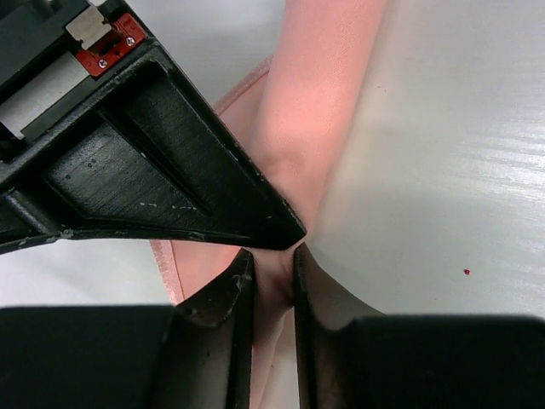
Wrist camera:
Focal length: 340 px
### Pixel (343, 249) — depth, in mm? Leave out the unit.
143

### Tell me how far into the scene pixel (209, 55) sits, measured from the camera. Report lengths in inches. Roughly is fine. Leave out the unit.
7

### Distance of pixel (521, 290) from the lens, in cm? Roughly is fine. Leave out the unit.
11

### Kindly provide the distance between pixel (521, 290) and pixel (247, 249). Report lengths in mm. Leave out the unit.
98

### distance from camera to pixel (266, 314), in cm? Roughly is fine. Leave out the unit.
13

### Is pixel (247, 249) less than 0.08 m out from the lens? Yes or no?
No

